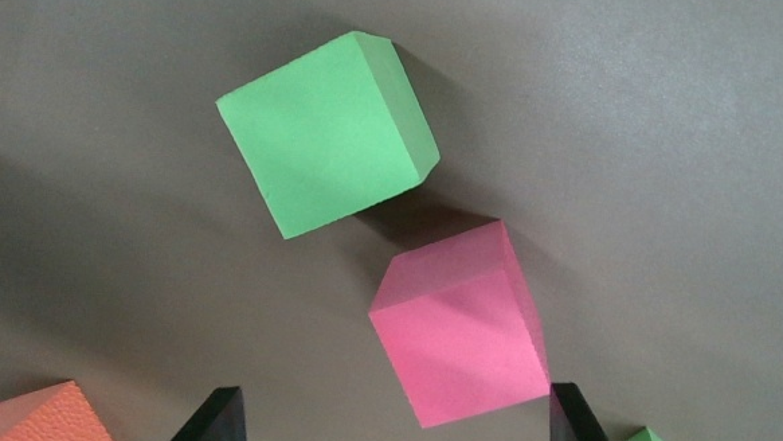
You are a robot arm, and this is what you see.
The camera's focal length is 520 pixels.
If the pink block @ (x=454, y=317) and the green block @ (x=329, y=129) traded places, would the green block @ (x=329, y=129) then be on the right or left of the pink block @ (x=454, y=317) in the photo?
Right
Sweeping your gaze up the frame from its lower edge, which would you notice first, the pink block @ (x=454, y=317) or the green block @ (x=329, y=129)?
The pink block
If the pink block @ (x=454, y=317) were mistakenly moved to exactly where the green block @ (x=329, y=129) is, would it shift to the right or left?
Left
